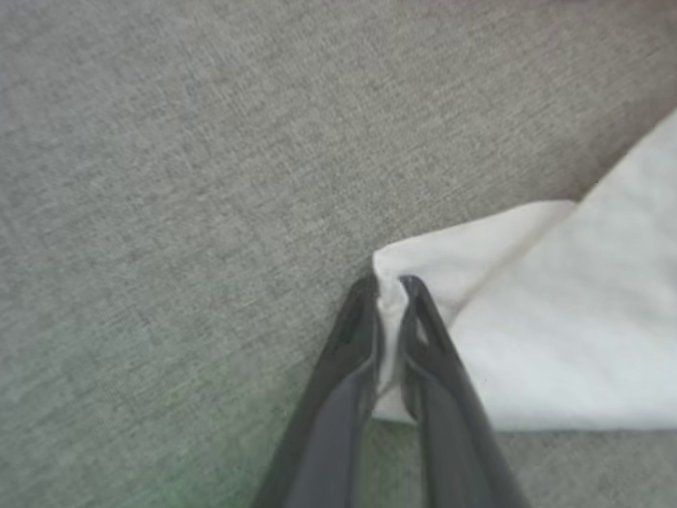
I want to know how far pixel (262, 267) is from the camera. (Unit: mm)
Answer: 94 millimeters
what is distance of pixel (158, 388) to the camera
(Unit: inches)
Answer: 3.5 inches
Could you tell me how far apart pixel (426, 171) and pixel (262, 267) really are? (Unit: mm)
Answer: 43 millimeters
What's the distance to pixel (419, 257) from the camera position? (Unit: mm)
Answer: 96 millimeters
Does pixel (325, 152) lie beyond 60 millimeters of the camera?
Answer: yes
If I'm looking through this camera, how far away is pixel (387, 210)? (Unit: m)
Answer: 0.097 meters
